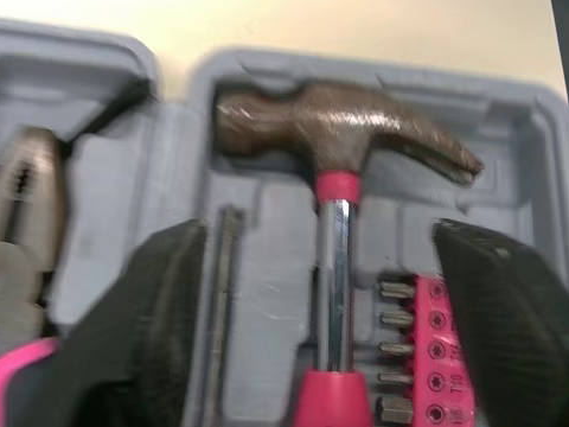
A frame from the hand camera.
Range to the hammer seen at <338, 134> (cm)?
13.3 centimeters
Which of pixel <53, 110> and pixel <288, 403> is at the front, depth-wise?
pixel <288, 403>
how far pixel <288, 403> from the hammer seen at <338, 134>
[cm]
7.3 centimeters
Pixel <66, 76> nearer to the lens than pixel <473, 278>?
no
distance pixel <53, 110> and pixel <74, 141>
[cm]
2.0 centimeters
depth from camera for pixel <273, 272>
[cm]
12.5 centimeters
Report the depth value at pixel <147, 70>. [cm]
13.2 centimeters
